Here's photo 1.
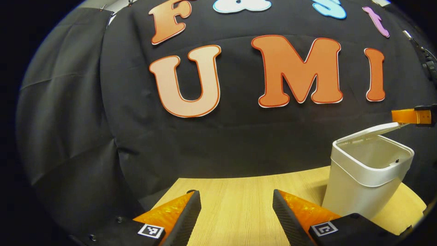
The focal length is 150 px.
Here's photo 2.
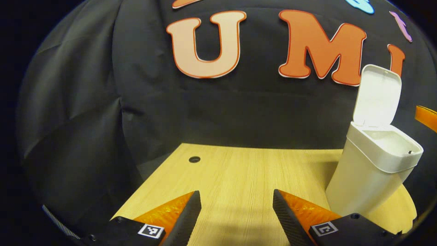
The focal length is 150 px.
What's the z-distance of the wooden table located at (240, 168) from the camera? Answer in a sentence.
In camera coordinates, the wooden table located at (240, 168) has a depth of 493 mm.

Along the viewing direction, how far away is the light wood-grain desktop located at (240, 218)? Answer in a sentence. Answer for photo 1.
Along the camera's viewing axis, the light wood-grain desktop located at (240, 218) is 358 mm out.

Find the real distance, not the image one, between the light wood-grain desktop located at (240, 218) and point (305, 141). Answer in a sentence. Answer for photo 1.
The estimated distance from point (305, 141) to the light wood-grain desktop located at (240, 218) is 399 mm.

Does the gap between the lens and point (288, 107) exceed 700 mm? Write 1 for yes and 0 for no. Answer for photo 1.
0

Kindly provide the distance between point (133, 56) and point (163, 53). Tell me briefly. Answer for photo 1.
Point (133, 56) and point (163, 53) sit about 174 mm from each other.

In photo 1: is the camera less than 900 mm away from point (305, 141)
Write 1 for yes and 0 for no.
1

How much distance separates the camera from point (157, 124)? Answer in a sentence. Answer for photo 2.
As far as I can tell, point (157, 124) is 622 mm from the camera.

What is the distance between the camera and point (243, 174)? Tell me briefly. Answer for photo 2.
The range from the camera to point (243, 174) is 454 mm.

